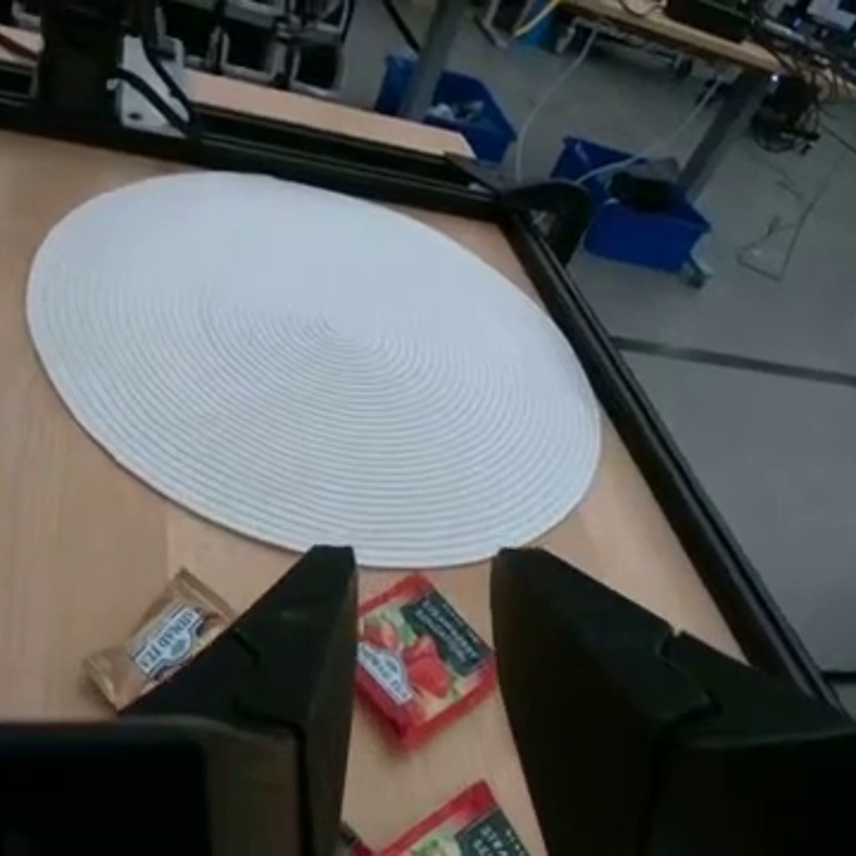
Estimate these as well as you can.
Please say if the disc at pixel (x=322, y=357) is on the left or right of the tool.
Left.
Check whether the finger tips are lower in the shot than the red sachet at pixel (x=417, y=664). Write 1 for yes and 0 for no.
0.
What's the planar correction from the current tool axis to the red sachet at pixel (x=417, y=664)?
Right 1.8 cm; down 15.6 cm.
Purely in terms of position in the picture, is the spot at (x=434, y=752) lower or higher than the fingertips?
Lower.
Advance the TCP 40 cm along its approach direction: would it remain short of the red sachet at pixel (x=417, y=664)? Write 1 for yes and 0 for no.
0
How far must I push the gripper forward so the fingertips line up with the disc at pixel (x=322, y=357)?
36.1 cm.
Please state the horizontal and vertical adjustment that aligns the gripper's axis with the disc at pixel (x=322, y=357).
Left 2.8 cm; down 6.8 cm.
